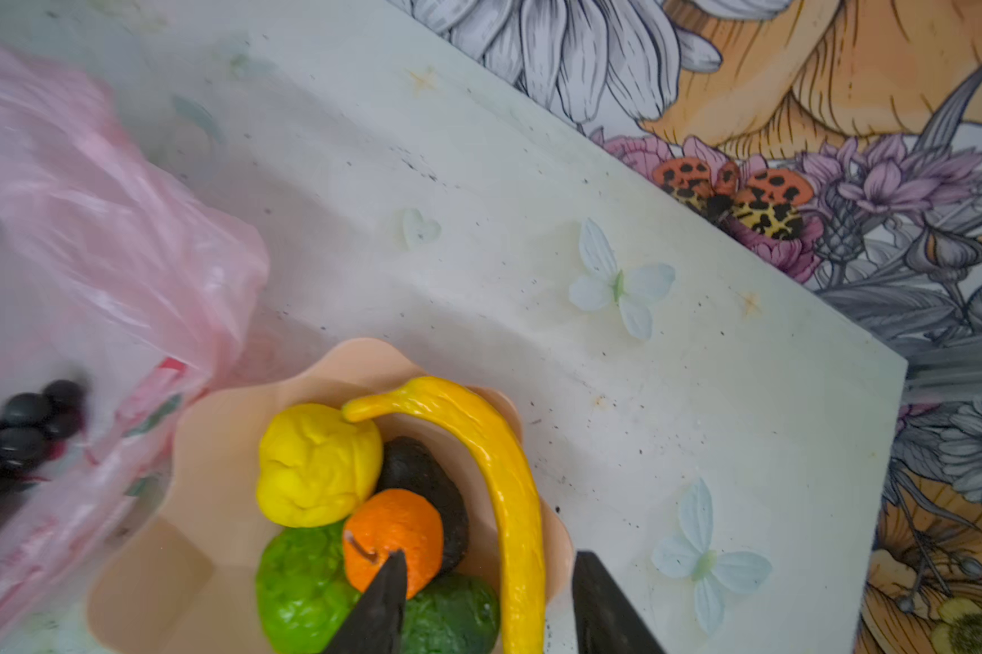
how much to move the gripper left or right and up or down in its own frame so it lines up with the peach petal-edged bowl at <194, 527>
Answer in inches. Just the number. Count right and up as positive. -6.7, -3.7
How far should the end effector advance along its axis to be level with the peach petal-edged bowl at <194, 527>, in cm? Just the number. 9.6
